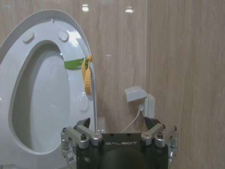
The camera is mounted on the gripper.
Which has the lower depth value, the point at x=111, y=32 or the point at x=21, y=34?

point at x=21, y=34

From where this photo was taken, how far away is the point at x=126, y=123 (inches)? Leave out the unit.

29.1

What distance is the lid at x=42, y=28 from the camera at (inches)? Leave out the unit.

17.4

